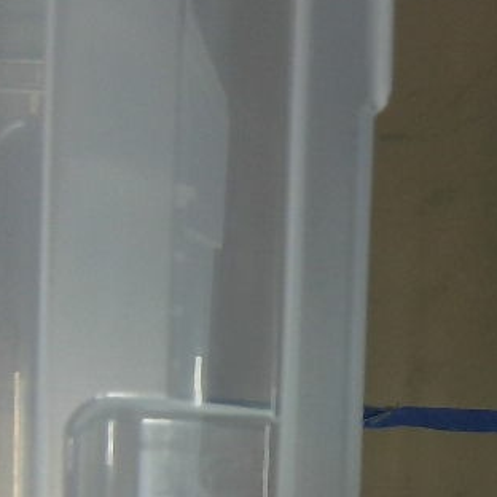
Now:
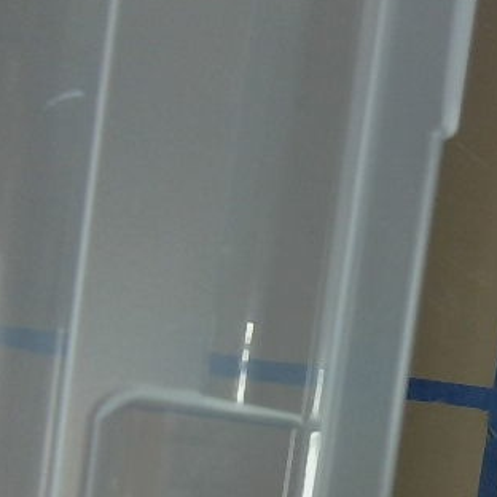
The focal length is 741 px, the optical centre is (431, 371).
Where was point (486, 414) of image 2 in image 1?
out of view
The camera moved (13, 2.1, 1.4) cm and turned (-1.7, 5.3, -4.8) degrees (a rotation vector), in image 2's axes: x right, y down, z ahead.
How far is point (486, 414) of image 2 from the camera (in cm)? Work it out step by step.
In image 1: out of view, so can't triangulate
Depth ≈ 33.4 cm
